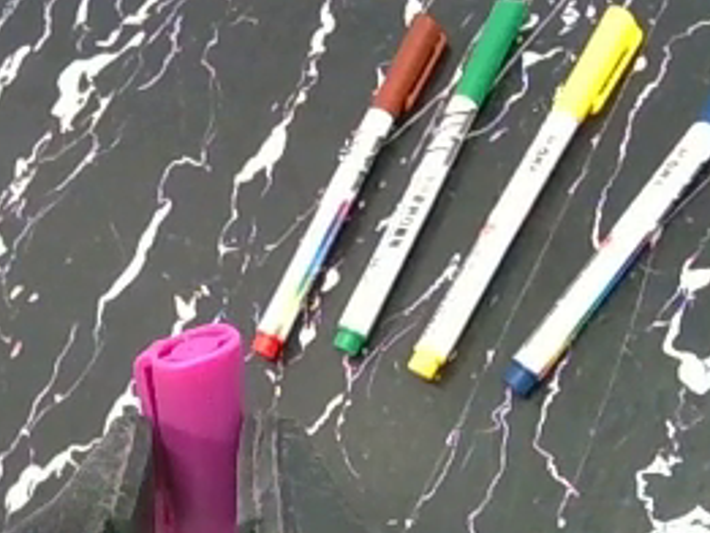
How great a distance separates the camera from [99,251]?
0.443m

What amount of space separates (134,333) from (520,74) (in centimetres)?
17.5

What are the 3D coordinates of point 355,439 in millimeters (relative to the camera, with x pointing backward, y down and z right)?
(-354, 57, 0)

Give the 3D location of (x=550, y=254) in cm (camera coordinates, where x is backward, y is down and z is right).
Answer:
(-35.4, -0.4, 6.3)

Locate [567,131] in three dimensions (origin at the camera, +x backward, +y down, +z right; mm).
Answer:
(-362, -44, 69)

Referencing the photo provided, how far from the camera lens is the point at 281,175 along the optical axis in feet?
1.373

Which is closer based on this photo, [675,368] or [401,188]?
[675,368]

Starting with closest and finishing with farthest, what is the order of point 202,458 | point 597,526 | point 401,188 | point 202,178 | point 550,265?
1. point 202,458
2. point 597,526
3. point 550,265
4. point 401,188
5. point 202,178

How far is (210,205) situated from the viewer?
1.402 feet

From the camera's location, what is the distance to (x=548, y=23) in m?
0.395

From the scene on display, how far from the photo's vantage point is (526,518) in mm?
319

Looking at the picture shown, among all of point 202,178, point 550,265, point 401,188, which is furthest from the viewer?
point 202,178

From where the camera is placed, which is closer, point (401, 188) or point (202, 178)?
point (401, 188)

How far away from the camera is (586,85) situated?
364 mm

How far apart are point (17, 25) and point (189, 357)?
0.451 meters

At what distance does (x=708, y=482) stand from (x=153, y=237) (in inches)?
9.21

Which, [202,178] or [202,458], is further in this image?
[202,178]

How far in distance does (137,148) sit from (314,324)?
13.3 centimetres

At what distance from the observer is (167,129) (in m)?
0.457

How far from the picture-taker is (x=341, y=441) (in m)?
0.356

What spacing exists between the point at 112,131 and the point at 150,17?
0.201 feet

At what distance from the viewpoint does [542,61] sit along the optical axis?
15.30 inches
